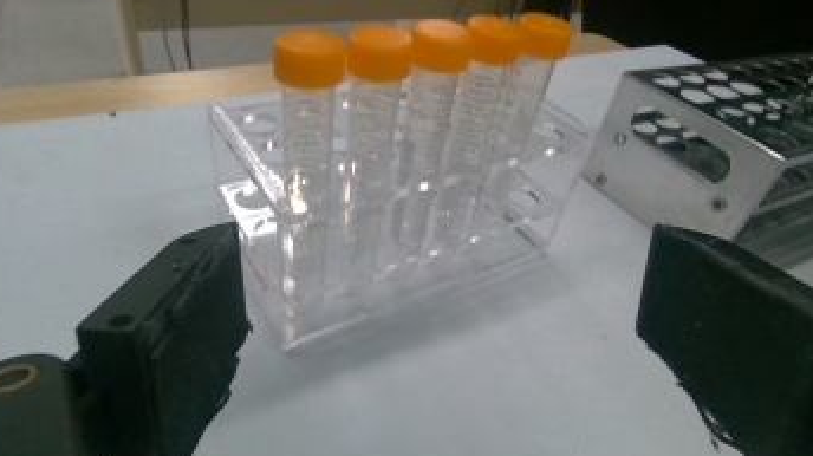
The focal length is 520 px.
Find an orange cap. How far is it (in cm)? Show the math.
Location: (308, 50)
Endpoints: (275, 59), (343, 59)
Size in the image = 343 - 275 = 68 px
Actual size ≈ 1.9 cm
Depth = focal length * actual size / size in the image = 520 * 1.9 / 68 = 14.5 cm
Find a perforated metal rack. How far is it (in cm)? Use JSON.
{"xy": [743, 147], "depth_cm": 25.3}
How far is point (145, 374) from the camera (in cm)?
6.4
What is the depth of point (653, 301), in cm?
9.5
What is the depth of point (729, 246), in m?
0.085
